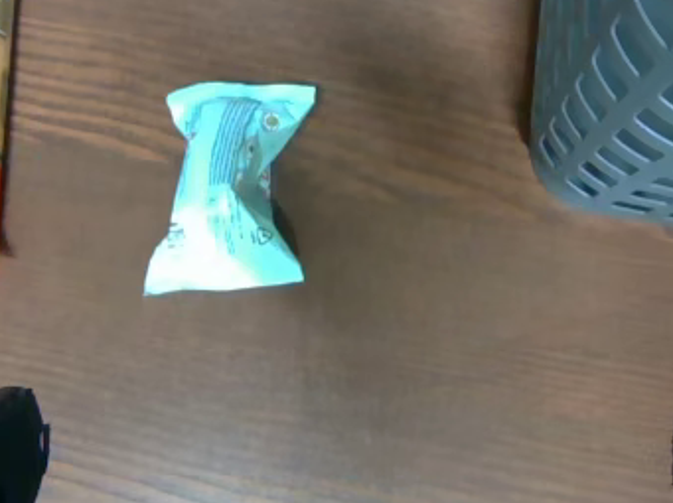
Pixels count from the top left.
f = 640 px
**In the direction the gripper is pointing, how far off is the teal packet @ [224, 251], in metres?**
0.21 m

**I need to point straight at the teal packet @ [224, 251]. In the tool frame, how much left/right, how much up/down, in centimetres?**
7 cm left, then 9 cm down

